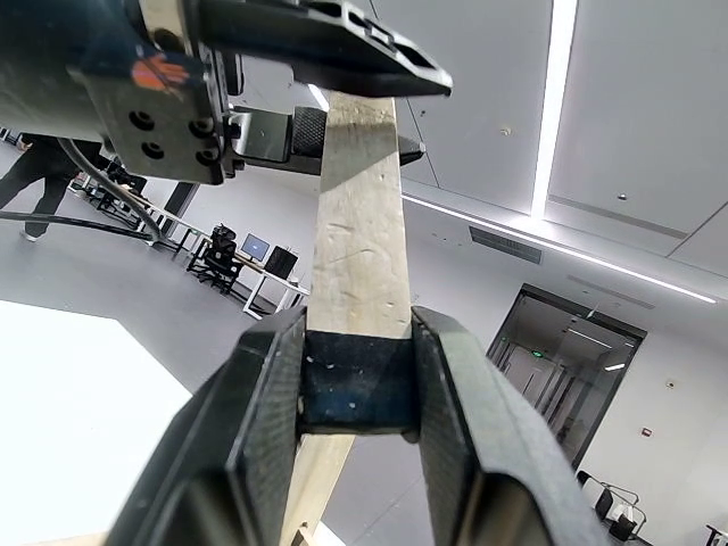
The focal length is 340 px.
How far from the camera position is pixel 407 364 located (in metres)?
0.090

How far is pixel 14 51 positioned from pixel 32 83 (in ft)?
0.035

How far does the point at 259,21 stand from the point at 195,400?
0.110m

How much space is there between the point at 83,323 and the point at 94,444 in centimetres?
35.6

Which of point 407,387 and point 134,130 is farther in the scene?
point 134,130

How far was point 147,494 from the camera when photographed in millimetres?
51

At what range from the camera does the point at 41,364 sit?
0.470 meters

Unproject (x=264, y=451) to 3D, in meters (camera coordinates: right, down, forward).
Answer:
(-0.018, 0.029, 0.063)

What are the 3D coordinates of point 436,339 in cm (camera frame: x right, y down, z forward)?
(1.7, 1.0, 7.8)

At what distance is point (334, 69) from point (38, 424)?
19.00 inches

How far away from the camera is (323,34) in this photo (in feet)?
0.340

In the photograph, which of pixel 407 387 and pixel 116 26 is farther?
pixel 116 26

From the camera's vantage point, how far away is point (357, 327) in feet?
0.315

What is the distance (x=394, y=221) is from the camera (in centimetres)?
11.5

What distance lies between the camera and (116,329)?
69.6 centimetres

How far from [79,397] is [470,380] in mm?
563

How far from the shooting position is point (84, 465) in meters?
0.356

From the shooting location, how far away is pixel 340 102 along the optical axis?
0.416 ft

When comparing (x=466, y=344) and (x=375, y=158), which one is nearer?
(x=466, y=344)

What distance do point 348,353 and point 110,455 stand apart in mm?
441

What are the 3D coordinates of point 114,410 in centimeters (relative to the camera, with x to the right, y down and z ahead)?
(-33.3, 15.7, 46.4)
